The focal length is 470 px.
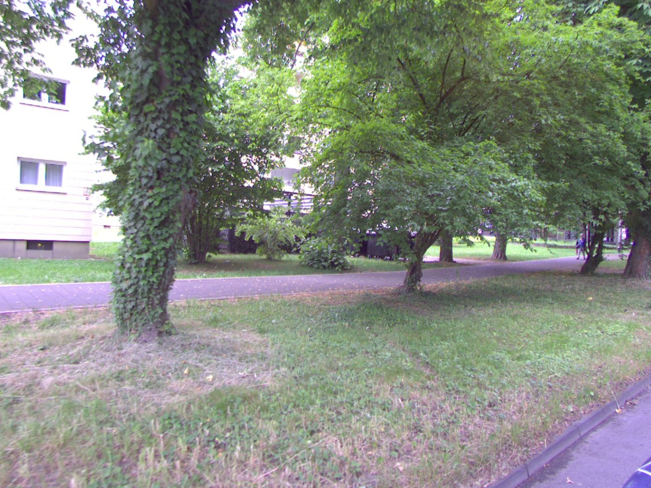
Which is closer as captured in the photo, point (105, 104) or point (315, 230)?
point (105, 104)

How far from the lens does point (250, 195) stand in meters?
16.9

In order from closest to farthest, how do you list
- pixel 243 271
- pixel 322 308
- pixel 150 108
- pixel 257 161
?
pixel 150 108 → pixel 322 308 → pixel 243 271 → pixel 257 161

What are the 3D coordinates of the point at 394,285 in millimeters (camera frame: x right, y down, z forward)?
(1586, 933, 11361)

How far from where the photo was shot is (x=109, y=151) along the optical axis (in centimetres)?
427

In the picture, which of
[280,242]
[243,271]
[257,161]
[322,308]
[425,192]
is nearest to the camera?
[425,192]

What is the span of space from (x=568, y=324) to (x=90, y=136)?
7257 mm

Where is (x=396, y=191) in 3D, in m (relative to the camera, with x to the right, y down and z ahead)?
(0.91, -0.66, 6.33)

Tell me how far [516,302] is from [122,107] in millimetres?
8292

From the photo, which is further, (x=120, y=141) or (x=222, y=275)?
(x=222, y=275)

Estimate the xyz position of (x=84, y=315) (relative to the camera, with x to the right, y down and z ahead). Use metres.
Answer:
(-3.19, 0.91, 5.96)

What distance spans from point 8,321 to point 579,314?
8.95 m

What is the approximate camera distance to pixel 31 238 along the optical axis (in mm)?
14222

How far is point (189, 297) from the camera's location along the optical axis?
25.8 feet

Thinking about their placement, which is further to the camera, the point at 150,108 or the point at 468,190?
the point at 468,190

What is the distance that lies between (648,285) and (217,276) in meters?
11.4

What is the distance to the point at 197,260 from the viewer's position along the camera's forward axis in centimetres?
1533

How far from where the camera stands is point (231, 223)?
18.0 metres

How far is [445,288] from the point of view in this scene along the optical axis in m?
11.1

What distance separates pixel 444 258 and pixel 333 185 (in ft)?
49.4

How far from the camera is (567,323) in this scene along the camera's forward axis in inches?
310

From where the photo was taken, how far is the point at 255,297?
851 centimetres

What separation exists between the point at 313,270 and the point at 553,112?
784 centimetres
